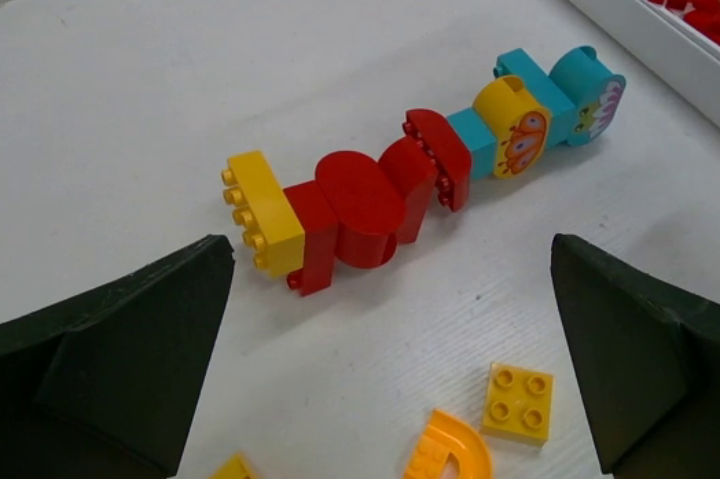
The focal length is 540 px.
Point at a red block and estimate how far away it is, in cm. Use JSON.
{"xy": [308, 201], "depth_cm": 28.1}
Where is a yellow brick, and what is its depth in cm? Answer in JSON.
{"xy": [518, 393], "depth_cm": 26.3}
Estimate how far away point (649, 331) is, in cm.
8.9
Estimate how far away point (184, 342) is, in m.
0.122
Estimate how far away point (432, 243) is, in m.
0.334
